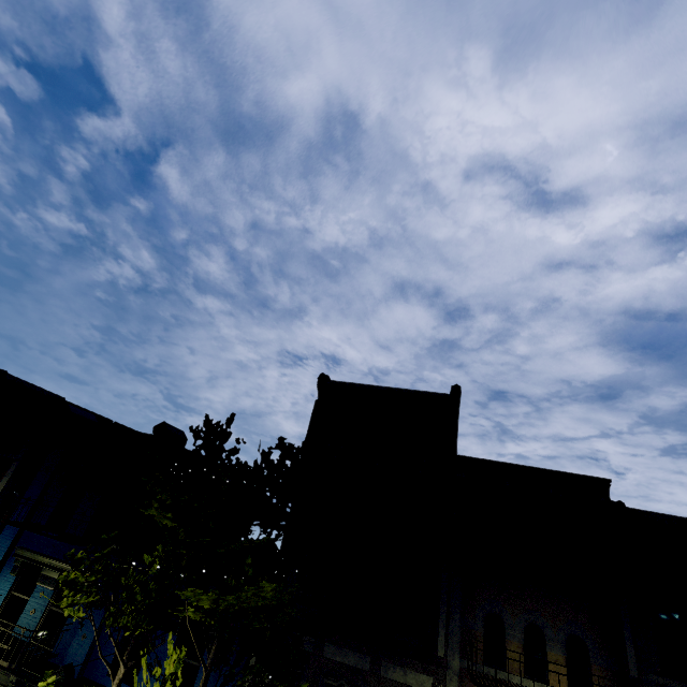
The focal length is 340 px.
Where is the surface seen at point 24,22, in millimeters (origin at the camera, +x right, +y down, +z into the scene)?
(-73736, -74232, 79312)

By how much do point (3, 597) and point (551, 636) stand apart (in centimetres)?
1741

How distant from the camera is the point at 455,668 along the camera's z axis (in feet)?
29.1

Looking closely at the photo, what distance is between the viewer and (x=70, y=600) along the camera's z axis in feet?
19.1

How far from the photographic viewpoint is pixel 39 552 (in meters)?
12.4

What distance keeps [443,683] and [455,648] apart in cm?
78

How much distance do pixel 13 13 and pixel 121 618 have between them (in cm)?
12791

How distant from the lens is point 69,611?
25.7 ft

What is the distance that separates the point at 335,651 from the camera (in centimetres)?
950

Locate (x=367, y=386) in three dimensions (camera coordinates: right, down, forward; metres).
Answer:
(0.93, 1.68, 13.26)

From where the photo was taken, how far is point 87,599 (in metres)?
6.04

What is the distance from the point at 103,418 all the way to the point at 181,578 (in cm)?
1446

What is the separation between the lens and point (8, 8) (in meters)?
76.7

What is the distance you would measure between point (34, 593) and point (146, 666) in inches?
320

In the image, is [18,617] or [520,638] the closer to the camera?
[520,638]

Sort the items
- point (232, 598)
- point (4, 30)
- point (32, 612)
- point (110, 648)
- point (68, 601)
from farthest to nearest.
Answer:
point (4, 30) > point (32, 612) > point (110, 648) > point (232, 598) > point (68, 601)

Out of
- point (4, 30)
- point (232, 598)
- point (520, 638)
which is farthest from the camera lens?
point (4, 30)

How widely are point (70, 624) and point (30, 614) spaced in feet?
5.64

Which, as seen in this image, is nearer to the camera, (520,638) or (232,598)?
(232,598)

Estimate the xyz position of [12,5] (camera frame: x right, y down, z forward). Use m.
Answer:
(-74.11, -75.55, 76.88)

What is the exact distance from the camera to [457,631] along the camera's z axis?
9234 mm

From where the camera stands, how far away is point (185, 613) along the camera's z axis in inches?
275

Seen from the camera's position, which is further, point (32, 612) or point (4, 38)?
point (4, 38)
